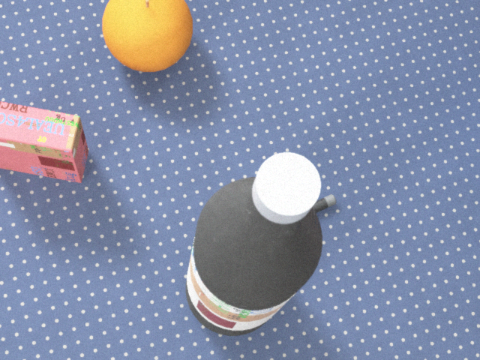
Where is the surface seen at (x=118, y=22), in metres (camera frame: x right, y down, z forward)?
(-0.097, -0.126, 0.659)

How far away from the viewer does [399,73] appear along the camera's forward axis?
738 mm

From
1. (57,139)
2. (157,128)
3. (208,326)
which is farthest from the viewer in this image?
(157,128)

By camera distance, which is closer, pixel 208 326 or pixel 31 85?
pixel 208 326

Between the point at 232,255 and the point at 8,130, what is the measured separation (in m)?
0.234

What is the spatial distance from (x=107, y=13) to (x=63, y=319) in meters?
0.247

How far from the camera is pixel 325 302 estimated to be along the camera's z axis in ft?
2.206

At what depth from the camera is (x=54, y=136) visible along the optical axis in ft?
1.987

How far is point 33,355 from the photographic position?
0.639m

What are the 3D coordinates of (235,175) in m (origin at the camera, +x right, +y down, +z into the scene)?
(-0.004, -0.003, 0.696)

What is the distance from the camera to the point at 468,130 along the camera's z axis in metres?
0.728

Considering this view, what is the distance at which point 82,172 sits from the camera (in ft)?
2.214

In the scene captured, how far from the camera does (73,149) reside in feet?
2.010

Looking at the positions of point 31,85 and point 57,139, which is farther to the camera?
point 31,85

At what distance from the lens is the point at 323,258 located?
0.683 m

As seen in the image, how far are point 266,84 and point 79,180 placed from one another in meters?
0.181

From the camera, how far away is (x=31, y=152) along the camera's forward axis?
62.2 cm

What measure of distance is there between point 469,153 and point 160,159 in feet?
0.880

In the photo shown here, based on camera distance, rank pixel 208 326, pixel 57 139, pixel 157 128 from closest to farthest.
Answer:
pixel 57 139 → pixel 208 326 → pixel 157 128

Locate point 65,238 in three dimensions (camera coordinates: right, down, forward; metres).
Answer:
(-0.140, 0.047, 0.667)

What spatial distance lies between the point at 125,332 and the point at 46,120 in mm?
177

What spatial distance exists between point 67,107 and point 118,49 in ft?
0.236
